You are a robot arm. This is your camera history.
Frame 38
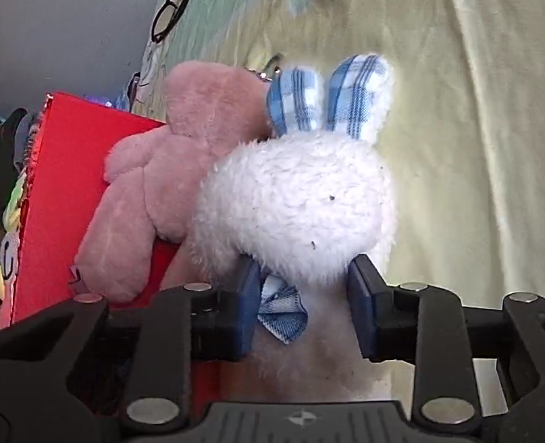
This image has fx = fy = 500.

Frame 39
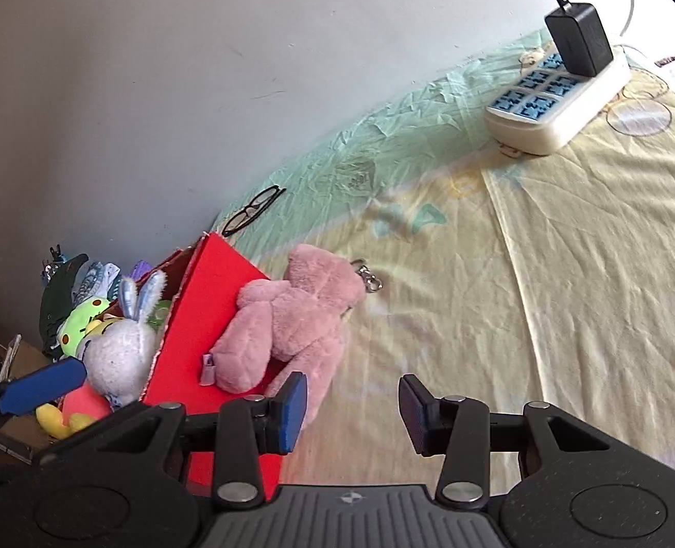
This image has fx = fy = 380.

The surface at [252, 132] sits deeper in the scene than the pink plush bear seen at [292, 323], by 37 centimeters.
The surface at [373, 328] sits 31 centimeters from the camera.
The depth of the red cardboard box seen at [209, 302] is 28 centimeters.
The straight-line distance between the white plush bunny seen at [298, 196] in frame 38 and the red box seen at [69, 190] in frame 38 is 19 centimeters.
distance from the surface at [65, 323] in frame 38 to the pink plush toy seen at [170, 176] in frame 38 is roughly 19 centimeters
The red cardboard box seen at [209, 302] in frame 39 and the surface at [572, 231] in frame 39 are 28 centimeters apart.
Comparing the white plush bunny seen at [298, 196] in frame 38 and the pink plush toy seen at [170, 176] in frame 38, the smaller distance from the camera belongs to the white plush bunny.
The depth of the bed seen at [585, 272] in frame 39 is 21 centimeters.
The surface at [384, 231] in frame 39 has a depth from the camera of 38 centimeters.
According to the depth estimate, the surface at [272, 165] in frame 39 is 70 centimeters from the camera.
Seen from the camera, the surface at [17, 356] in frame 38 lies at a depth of 7 centimeters.
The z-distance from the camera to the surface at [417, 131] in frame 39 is 46 centimeters.
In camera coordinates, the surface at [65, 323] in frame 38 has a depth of 9 centimeters.
